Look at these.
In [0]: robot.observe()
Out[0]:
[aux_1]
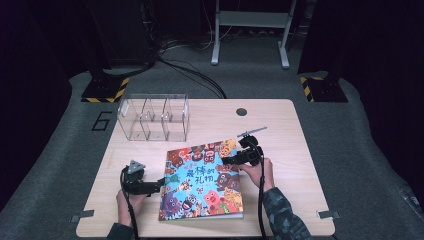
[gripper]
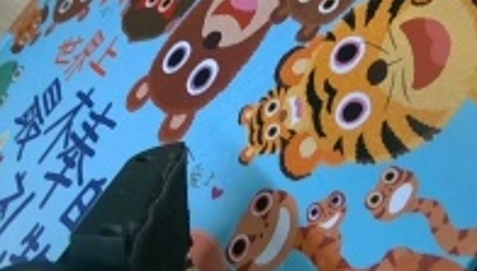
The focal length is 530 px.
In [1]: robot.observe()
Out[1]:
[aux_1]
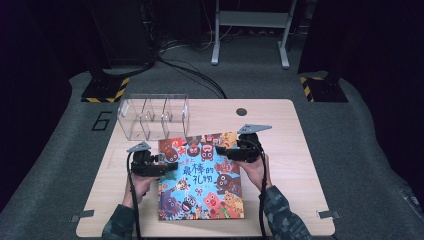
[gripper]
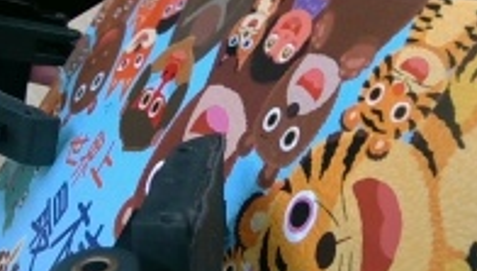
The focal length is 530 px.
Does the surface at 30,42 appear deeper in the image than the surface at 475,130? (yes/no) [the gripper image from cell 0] yes
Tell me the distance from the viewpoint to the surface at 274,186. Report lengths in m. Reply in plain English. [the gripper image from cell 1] About 0.099 m.
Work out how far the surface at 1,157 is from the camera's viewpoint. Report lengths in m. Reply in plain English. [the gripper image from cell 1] Maybe 0.394 m.
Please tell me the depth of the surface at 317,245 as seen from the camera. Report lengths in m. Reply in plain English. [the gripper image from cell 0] The camera is 0.086 m from the surface at 317,245.
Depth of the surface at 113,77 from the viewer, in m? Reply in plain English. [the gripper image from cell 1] 0.215 m from the camera.
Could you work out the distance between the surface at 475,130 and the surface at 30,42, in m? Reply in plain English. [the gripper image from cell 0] 0.224 m
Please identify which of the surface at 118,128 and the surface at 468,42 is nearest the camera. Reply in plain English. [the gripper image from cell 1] That's the surface at 468,42.
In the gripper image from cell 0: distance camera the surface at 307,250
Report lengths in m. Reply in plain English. 0.087 m from the camera.
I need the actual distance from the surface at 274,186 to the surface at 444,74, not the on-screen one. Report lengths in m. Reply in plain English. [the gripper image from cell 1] I get 0.037 m.
